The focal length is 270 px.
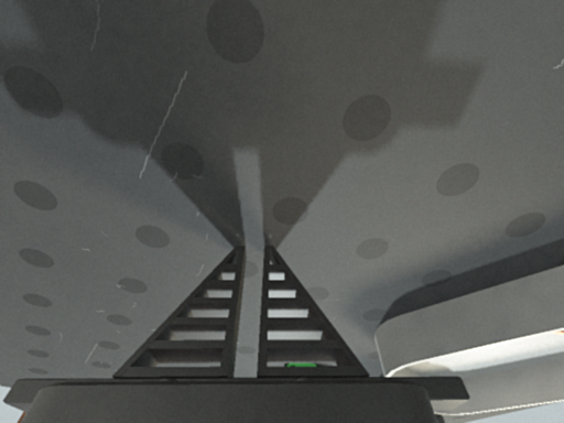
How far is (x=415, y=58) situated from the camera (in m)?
0.072

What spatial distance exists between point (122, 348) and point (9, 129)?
6.84 inches

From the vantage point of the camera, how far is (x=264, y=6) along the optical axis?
6.5 cm

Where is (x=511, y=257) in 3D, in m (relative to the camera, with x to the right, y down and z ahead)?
(0.109, 0.022, 0.127)

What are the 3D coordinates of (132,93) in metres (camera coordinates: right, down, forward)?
(-0.044, -0.035, 0.079)

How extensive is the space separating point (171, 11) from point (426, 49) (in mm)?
66

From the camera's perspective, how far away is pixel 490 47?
7.0cm

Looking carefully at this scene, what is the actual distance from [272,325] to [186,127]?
72mm

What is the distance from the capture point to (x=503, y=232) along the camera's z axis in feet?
0.381

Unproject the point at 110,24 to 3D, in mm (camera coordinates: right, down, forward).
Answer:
(-44, -47, 68)

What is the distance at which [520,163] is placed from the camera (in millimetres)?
93

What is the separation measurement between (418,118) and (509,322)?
11.8cm

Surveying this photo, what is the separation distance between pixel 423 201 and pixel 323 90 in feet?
0.197

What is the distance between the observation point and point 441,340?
5.61 inches

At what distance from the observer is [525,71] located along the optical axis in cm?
7.4

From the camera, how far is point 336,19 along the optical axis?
0.067 m

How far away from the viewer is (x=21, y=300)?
154 millimetres
